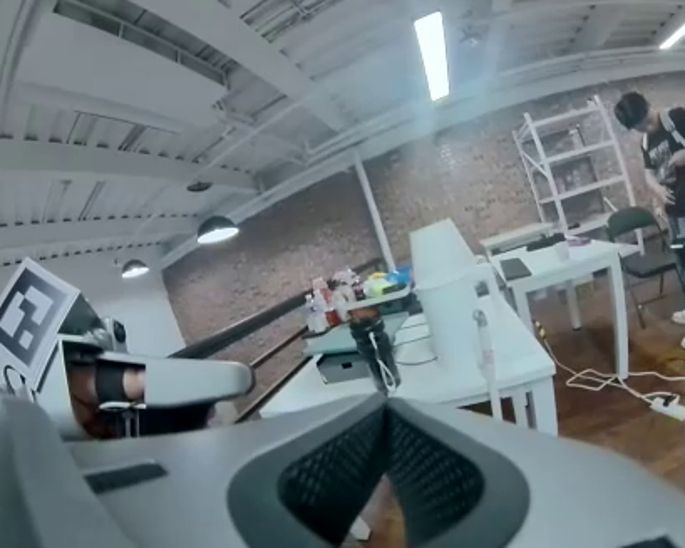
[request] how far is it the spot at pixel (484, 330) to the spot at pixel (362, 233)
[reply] approx. 11 feet
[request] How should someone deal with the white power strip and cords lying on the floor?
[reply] Step around them carefully
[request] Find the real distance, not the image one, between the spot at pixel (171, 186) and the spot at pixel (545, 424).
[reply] approx. 15 feet
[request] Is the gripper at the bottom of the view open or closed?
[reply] It looks closed at the tips
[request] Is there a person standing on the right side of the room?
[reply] Yes, a person with dark hair is standing on the right.
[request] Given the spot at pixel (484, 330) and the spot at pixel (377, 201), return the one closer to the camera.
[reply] the spot at pixel (484, 330)
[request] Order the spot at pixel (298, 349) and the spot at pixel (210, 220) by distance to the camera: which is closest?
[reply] the spot at pixel (210, 220)
